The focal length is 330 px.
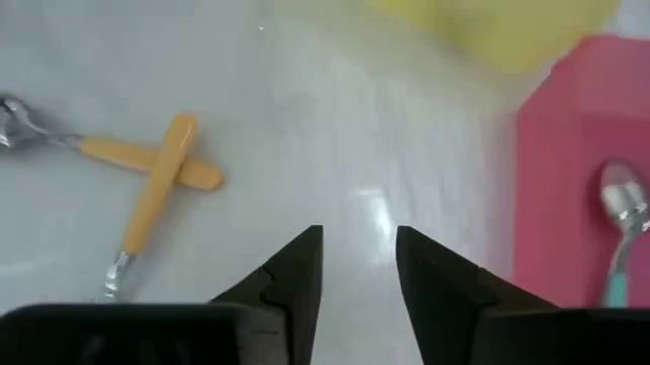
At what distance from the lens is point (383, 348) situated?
0.213 m

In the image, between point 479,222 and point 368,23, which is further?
point 368,23

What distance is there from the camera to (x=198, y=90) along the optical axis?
24.8 centimetres

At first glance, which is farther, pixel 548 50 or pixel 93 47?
pixel 93 47

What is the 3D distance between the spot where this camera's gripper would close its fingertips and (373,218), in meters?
0.123

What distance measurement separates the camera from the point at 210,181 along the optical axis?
226 mm

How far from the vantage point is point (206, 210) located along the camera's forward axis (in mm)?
229

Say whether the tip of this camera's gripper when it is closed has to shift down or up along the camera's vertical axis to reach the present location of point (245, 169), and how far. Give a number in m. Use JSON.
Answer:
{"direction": "up", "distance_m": 0.028}

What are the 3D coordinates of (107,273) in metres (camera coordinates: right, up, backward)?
(-0.149, -0.060, -0.219)

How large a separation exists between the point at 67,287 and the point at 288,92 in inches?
7.95

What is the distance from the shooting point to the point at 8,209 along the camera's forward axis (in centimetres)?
22.6

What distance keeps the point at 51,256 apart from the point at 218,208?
0.381 ft

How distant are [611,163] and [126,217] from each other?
34.9 cm

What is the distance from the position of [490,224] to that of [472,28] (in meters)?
0.141

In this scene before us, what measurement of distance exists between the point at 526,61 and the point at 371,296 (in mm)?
203

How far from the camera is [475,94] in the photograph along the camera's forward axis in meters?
0.251

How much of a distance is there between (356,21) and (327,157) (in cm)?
11.6

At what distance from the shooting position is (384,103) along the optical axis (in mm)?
248

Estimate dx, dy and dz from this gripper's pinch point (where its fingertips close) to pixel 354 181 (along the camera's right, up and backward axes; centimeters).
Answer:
(0.8, 2.0, -12.6)

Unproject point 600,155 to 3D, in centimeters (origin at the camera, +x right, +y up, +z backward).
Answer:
(19.9, 2.1, -23.8)

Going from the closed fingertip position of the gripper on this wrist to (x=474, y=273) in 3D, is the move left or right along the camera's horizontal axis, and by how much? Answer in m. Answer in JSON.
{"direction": "right", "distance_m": 0.021}

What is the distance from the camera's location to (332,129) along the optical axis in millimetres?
243

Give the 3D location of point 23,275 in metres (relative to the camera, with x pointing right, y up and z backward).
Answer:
(-0.204, -0.061, -0.217)

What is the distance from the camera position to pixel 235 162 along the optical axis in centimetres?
23.6

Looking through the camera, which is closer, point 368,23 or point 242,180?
point 242,180
